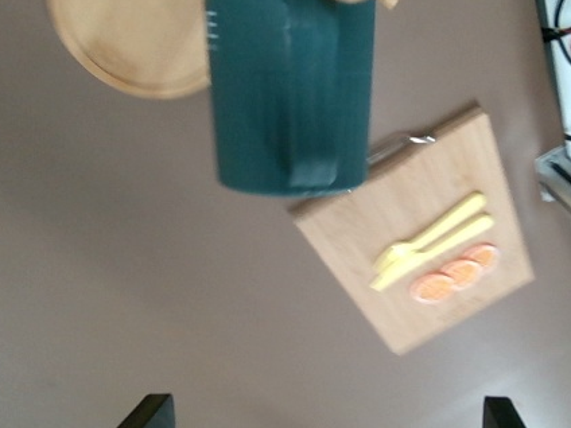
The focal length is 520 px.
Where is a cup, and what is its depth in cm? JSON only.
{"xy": [290, 49], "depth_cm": 17.5}
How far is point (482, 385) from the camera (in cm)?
99.3
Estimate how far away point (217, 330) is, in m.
0.66
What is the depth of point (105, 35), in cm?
39.9
